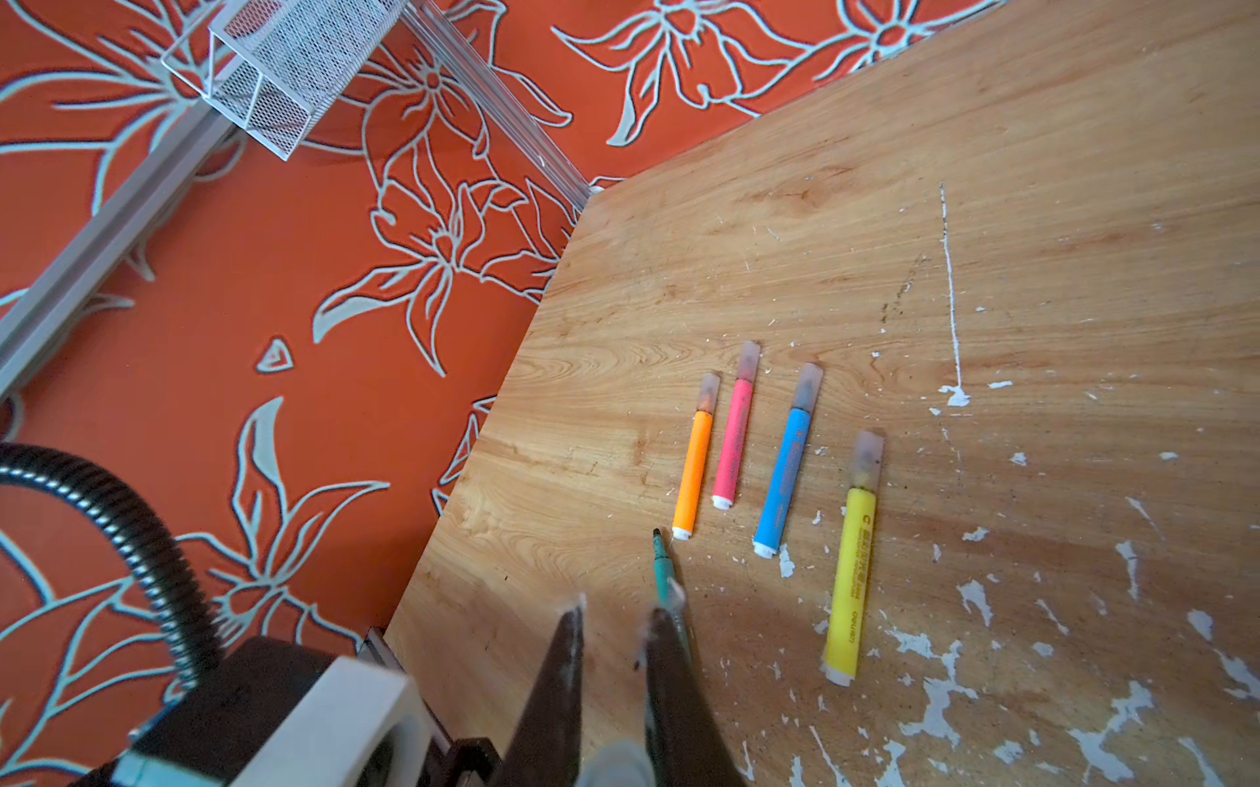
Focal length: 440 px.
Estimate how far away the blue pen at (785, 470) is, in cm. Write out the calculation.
Real size ≈ 13.4 cm
Edges: (762, 556), (814, 365)
Size in the image = √((814 - 762)² + (556 - 365)²) = 198 px
Depth = focal length · real size / size in the image = 440 · 13.4 / 198 = 29.8 cm
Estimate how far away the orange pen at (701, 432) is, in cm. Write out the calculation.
Real size ≈ 13.7 cm
Edges: (680, 539), (713, 374)
Size in the image = √((713 - 680)² + (539 - 374)²) = 168 px
Depth = focal length · real size / size in the image = 440 · 13.7 / 168 = 35.9 cm
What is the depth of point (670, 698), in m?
0.07
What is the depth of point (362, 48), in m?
0.50
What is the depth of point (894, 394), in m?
0.29
